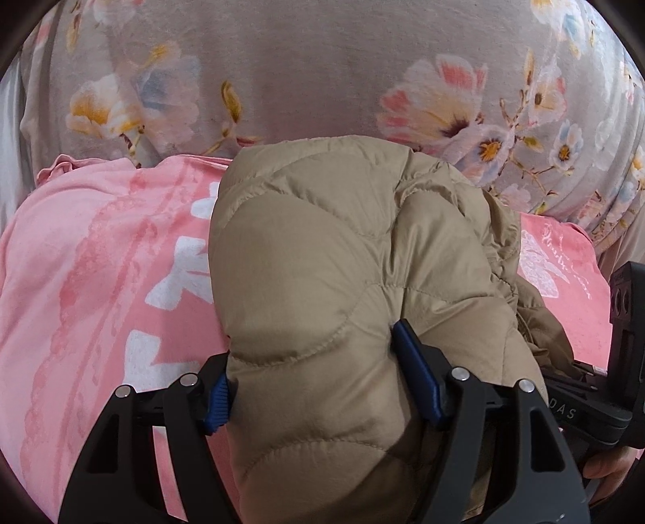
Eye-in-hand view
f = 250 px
For the spot at (255, 76) and the spot at (169, 170), which is farther from the camera?

The spot at (169, 170).

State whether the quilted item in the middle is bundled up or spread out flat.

Bundled up

Estimate the true distance between the spot at (485, 167) and the tan quilted puffer jacket near (323, 262).

51.4 cm.

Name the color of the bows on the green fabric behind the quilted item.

The fabric with the bows is pink rather than green, and the bows are white.

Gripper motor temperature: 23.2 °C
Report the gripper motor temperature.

23.2 °C

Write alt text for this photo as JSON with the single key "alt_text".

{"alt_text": "Black gripper jaws with blue pads around a puffy tan quilted item, with pink and floral fabric behind it"}

